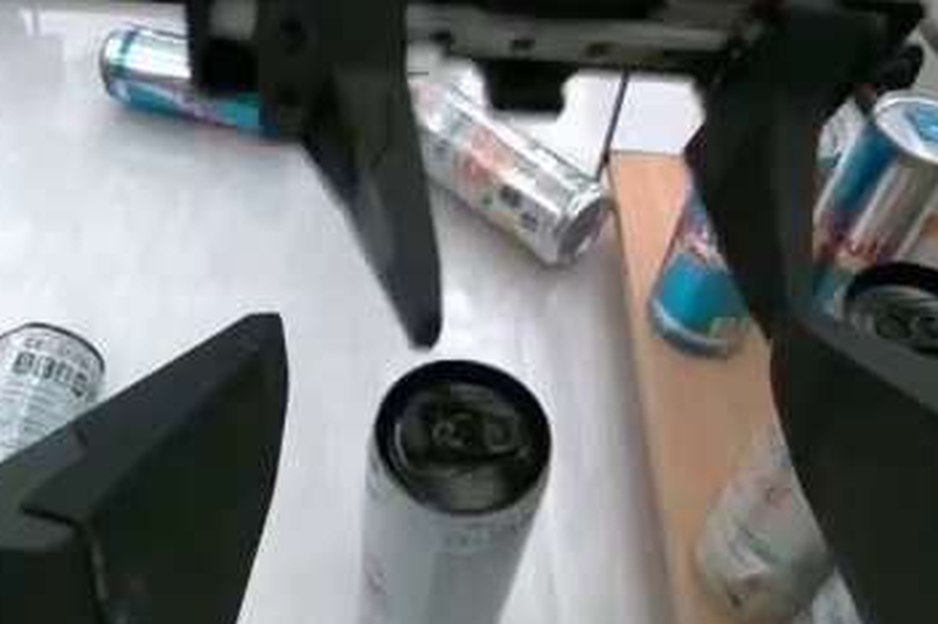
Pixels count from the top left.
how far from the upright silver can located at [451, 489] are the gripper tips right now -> Measured at the fingertips, my distance to the upright silver can located at [451, 489] is 5.9 inches.
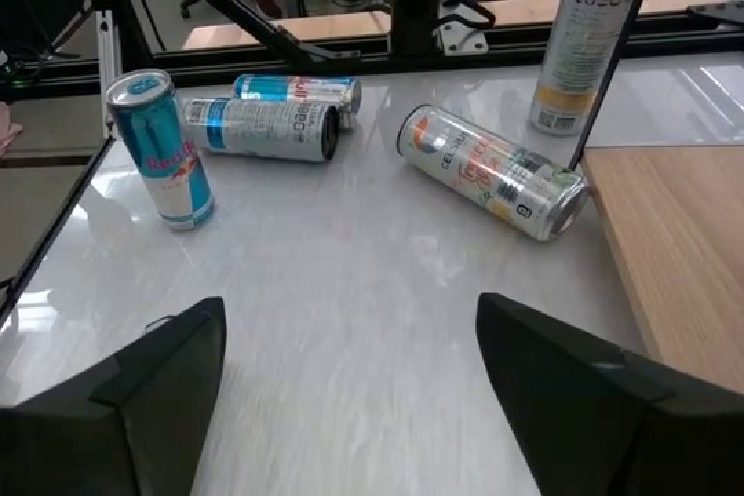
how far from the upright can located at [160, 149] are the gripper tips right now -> Measured at the fingertips, my distance to the upright can located at [160, 149] is 11.4 inches.
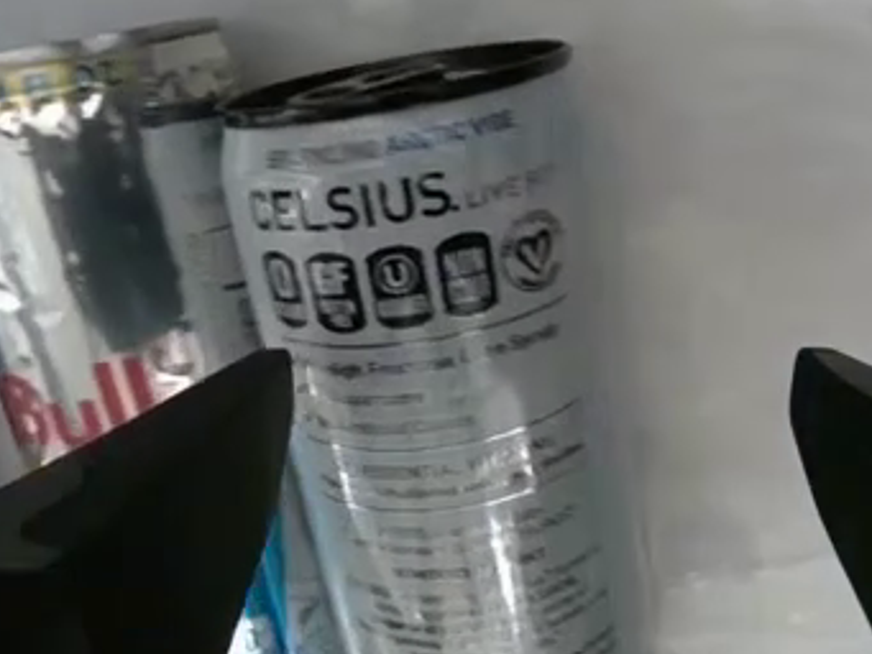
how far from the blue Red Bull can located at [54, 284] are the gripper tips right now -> Measured at the fingertips, my distance to the blue Red Bull can located at [54, 284] is 2.8 inches.
